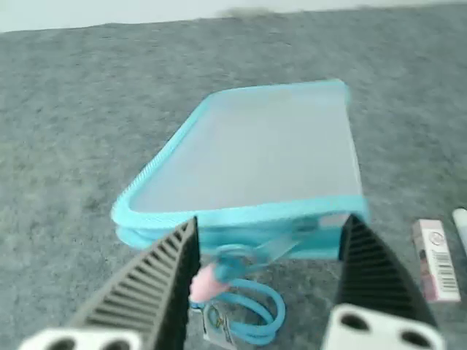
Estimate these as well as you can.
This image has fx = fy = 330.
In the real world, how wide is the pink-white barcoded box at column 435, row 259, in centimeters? About 2.3cm.
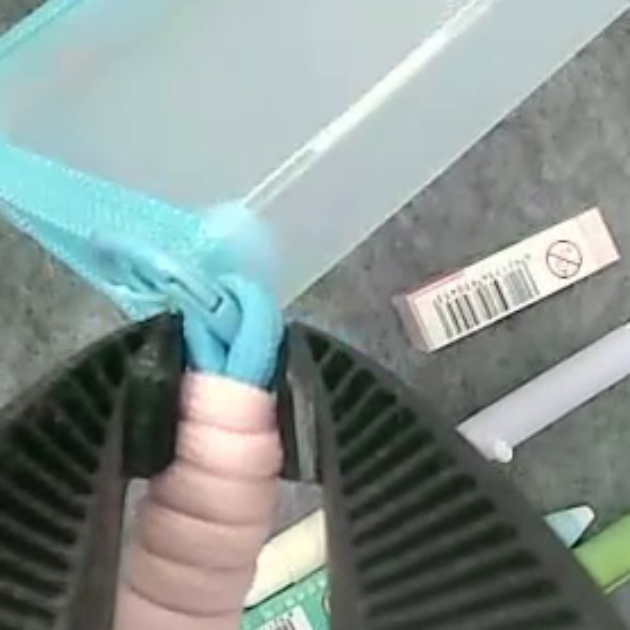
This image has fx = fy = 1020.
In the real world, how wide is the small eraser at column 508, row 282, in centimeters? About 1.6cm.
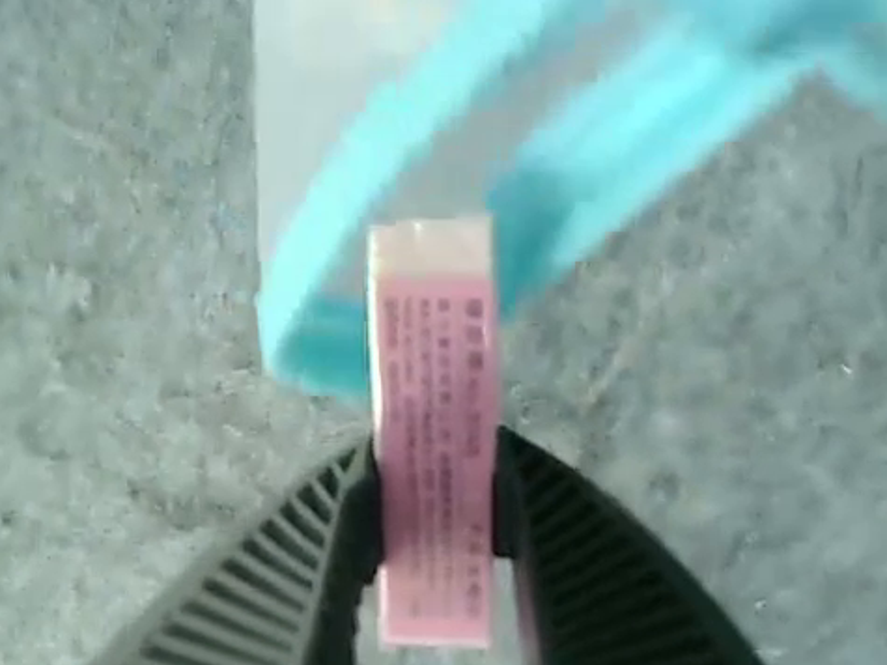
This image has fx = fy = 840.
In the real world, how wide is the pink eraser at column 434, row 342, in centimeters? About 1.7cm.
